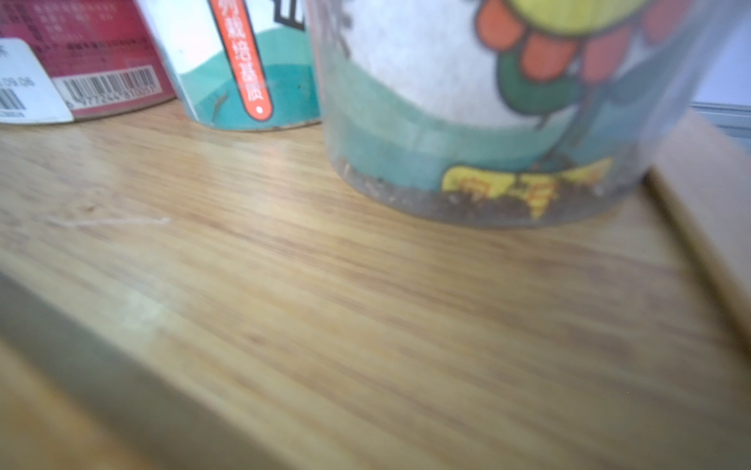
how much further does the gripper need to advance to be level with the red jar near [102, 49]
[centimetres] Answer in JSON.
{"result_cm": 6}
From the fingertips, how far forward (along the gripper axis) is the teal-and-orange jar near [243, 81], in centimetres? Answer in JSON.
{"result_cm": 3}
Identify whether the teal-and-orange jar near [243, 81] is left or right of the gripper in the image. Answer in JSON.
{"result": "left"}
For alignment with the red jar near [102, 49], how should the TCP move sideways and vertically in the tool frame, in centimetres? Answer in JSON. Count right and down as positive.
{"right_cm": -10, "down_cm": -10}
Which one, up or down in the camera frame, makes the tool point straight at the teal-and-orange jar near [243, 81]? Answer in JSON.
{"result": "up"}
